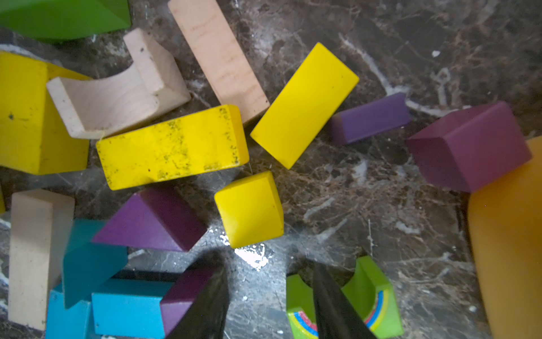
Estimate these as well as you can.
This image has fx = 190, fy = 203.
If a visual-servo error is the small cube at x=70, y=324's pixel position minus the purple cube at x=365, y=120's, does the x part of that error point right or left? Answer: left
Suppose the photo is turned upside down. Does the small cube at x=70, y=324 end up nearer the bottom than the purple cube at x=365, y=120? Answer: no
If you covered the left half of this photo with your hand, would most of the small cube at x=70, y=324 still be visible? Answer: no
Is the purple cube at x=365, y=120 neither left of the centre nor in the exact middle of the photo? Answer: yes
